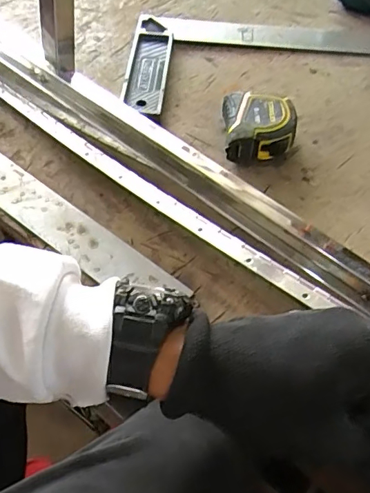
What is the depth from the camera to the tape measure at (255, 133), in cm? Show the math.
Edge pixels: (222, 120), (298, 120)
Real size across the line of sight ≈ 7.6 cm
Size in pixels = 298 - 222 = 76 px
Focal length ≈ 490 px
Distance = focal length × real size / size in pixels = 490 × 7.6 / 76 = 49.0 cm
